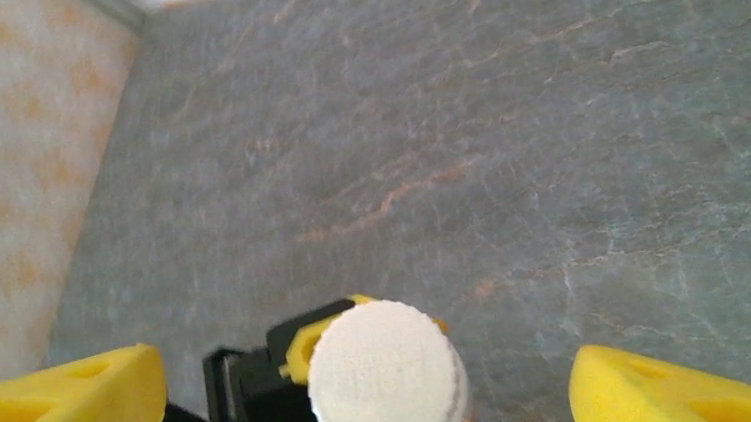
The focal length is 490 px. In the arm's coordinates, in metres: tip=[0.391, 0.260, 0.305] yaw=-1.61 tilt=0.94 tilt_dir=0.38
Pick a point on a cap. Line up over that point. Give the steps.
Cap: at (386, 381)
Where the gripper would land: (446, 371)
Error right in the picture ≈ -0.015 m
Error up in the picture ≈ -0.003 m
Picture right, in the arm's axes = (cos(yaw), sin(yaw)) = (cos(-1.61), sin(-1.61)) = (-0.039, -0.999)
Picture up, in the arm's axes = (-sin(yaw), cos(yaw)) = (0.999, -0.039)
Move = error right × picture right + error up × picture up = -0.015 × (-0.039, -0.999) + (-0.003) × (0.999, -0.039) = (-0.002, 0.015) m
New position = tip + move = (0.391, 0.260) + (-0.002, 0.015) = (0.389, 0.275) m
Distance to move = √((-0.002)² + 0.015²) = 0.015 m
Lined up to begin with (within 0.02 m)? 0.015 < 0.02, so yes
